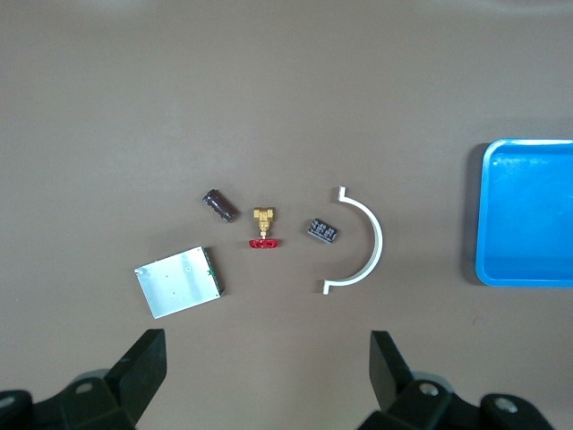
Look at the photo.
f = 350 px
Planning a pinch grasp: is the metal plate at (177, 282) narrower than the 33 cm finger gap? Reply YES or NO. YES
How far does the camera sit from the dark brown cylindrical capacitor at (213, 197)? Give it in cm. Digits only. 62.2
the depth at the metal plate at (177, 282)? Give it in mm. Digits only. 621
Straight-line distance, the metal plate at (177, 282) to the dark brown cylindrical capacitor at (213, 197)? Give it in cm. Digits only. 16.5
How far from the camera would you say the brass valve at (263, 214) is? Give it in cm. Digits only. 62.2
